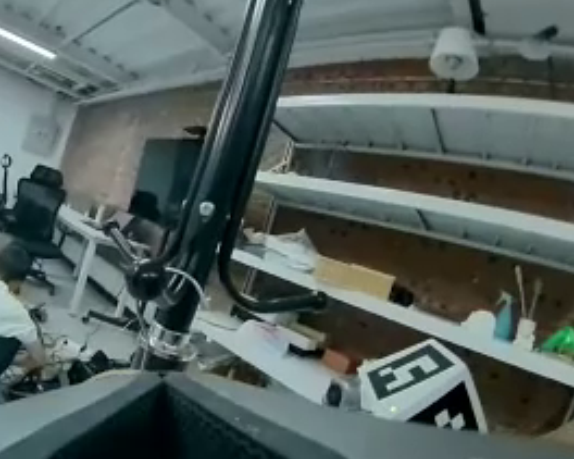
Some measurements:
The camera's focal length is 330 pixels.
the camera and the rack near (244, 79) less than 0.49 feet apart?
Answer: no
